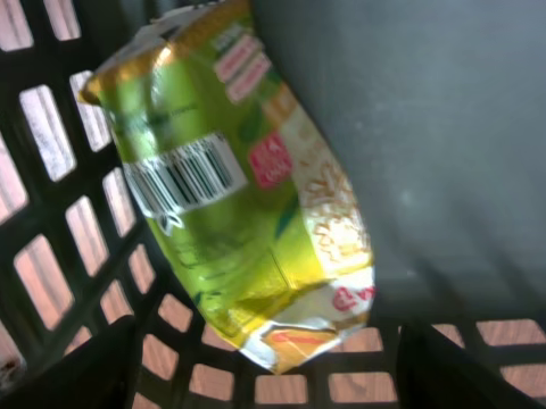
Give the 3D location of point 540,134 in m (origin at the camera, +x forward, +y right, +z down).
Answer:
(0.144, 0.103, -0.027)

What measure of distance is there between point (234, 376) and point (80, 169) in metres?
0.102

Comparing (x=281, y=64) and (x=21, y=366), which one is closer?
(x=21, y=366)

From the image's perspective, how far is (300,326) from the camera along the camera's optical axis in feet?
0.451

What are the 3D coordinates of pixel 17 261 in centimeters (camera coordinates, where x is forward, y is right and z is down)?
(9.4, -6.7, 1.5)

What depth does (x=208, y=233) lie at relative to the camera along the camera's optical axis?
11.2cm

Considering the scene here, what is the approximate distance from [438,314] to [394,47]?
12.4 centimetres

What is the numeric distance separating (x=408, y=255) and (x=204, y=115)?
0.118 metres

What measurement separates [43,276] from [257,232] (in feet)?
0.206

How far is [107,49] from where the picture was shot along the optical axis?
124mm

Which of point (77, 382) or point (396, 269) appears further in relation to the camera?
point (396, 269)

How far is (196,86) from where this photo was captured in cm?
9.4

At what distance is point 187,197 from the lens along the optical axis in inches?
4.08

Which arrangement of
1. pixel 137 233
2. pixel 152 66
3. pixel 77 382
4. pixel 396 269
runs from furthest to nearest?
1. pixel 396 269
2. pixel 137 233
3. pixel 152 66
4. pixel 77 382

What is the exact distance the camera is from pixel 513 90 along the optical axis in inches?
5.38

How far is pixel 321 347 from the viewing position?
14.2 cm

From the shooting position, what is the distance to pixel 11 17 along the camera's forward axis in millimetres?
91

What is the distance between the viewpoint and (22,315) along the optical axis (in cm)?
9.2

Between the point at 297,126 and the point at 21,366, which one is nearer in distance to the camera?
the point at 21,366

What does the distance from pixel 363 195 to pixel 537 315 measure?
0.102 m

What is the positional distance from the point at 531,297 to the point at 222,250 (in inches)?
6.09

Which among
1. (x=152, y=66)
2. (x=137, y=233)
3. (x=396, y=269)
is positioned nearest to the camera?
(x=152, y=66)

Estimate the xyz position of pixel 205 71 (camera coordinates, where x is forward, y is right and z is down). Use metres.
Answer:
(0.095, -0.018, -0.035)
